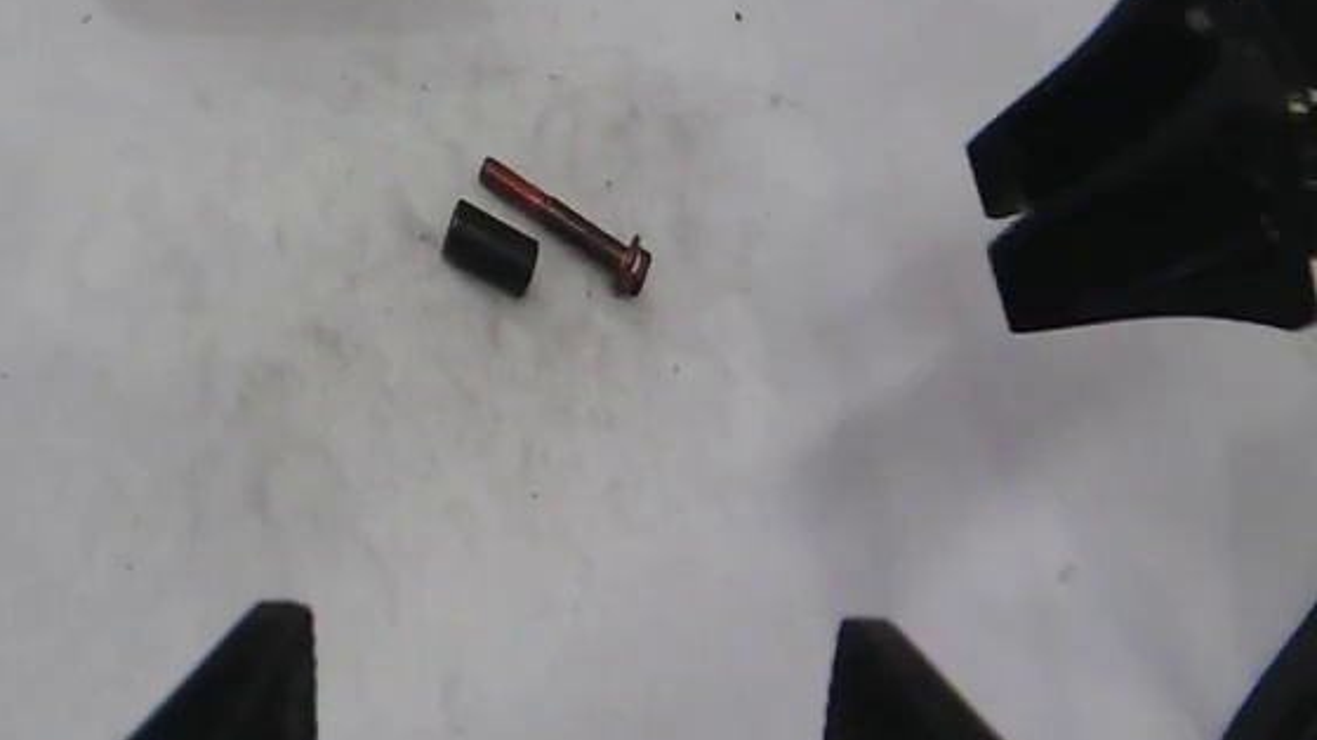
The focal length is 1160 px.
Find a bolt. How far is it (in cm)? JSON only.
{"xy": [627, 260], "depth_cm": 36.2}
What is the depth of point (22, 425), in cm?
28.6
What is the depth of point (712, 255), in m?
0.406
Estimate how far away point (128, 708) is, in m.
0.265
